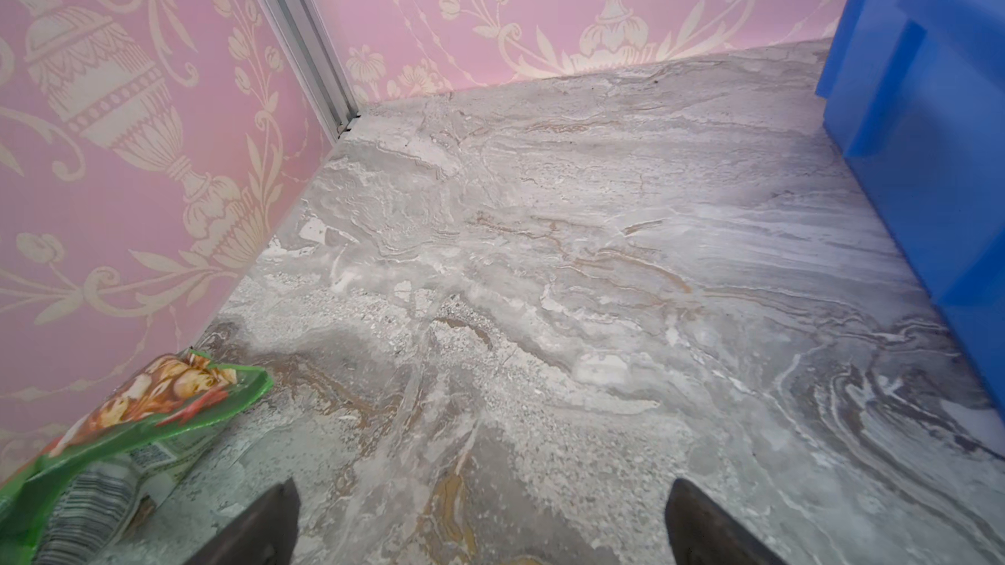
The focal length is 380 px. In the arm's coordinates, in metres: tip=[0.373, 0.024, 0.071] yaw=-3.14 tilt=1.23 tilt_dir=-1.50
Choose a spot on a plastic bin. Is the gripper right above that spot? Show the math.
Plastic bin: at (923, 82)
Going straight down, the gripper lands at: (510, 556)
Gap right in the image ≈ 0.191 m
Gap up in the image ≈ 0.138 m
Image right, in the arm's axes = (cos(yaw), sin(yaw)) = (cos(-3.14), sin(-3.14)) = (-1.000, -0.002)
Image up, in the arm's axes = (-sin(yaw), cos(yaw)) = (0.002, -1.000)
Move = gap right × image right + gap up × image up = 0.191 × (-1.000, -0.002) + 0.138 × (0.002, -1.000) = (-0.191, -0.138) m
New position = tip + move = (0.373, 0.024) + (-0.191, -0.138) = (0.182, -0.114) m
Length of the move = √((-0.191)² + (-0.138)²) = 0.236 m
Lined up (within 0.02 m)? 0.236 ≥ 0.02, so no
